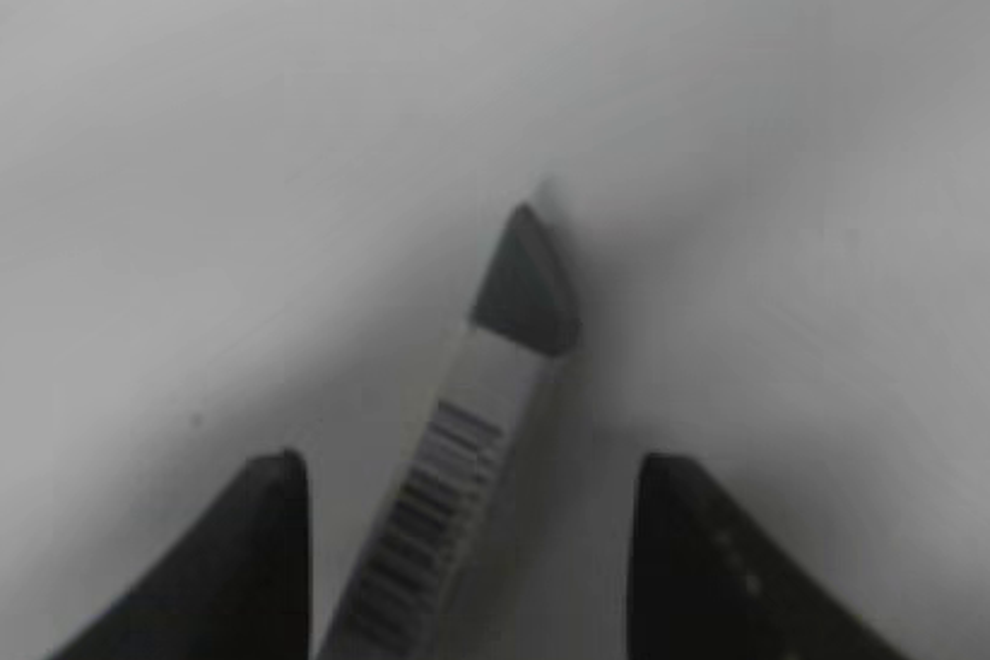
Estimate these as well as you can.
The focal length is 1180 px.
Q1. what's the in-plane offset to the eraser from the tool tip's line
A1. 0.2 cm to the left, 0.4 cm up

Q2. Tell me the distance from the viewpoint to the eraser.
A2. 12.2 cm

